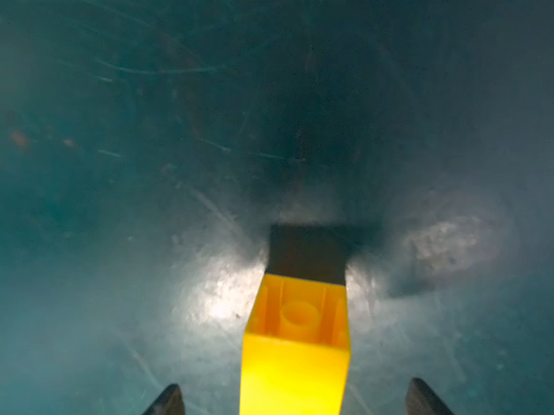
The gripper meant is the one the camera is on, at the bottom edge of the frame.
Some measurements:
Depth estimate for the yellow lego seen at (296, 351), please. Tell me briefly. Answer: Somewhere near 0.093 m.
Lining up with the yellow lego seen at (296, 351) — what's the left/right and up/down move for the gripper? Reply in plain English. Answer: Needs 0.004 m to the right and 0.013 m up to point at the yellow lego seen at (296, 351).
